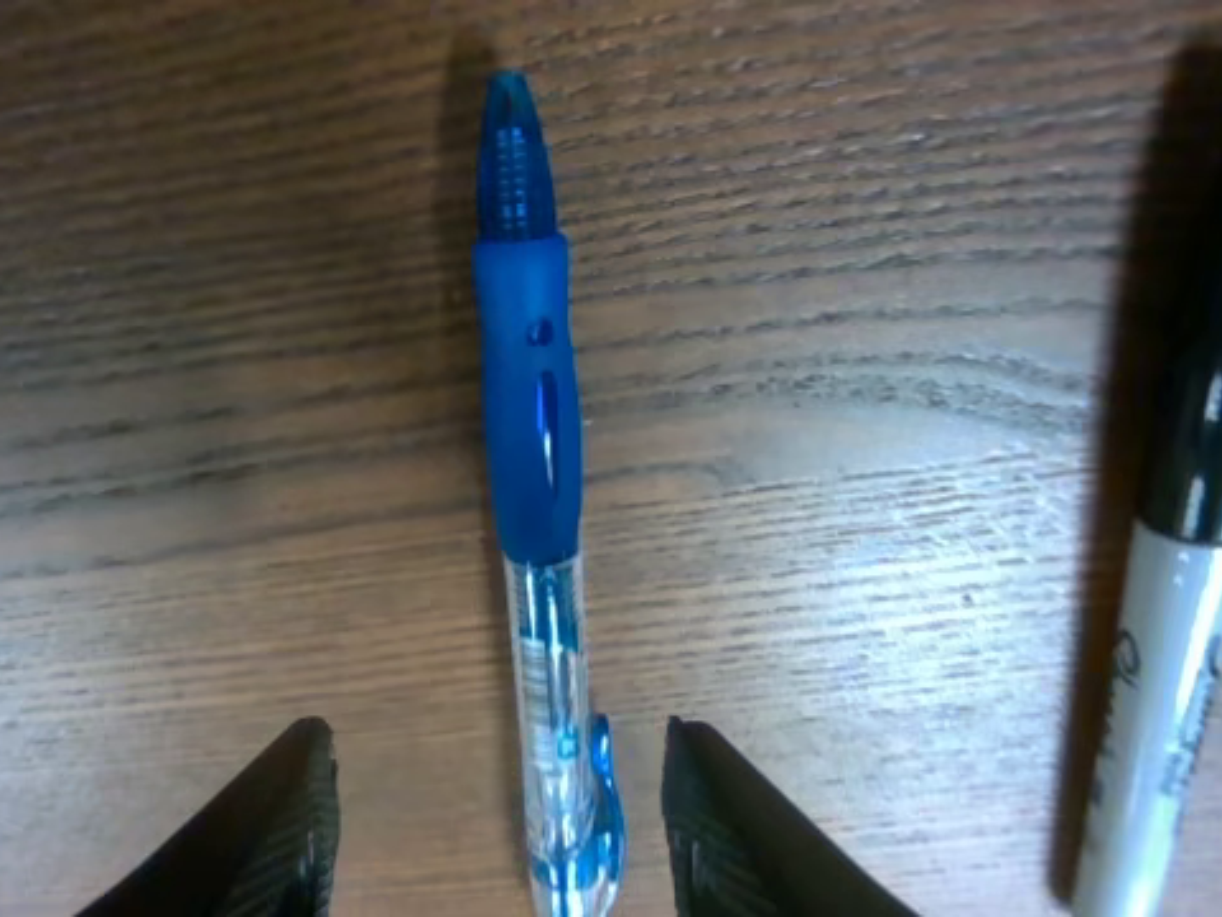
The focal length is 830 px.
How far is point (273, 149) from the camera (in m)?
0.097
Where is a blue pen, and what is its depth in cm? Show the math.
Position in the image: (530, 485)
Endpoints: (493, 499), (582, 491)
Apparent size = √((582 − 493)² + (499 − 491)²) = 89 px
Real size ≈ 1.1 cm
Distance from the camera = focal length × real size / apparent size = 830 × 1.1 / 89 = 10.3 cm
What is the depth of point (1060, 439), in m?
0.108
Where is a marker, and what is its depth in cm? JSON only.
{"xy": [1200, 510], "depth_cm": 10.0}
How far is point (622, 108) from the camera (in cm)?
9.4
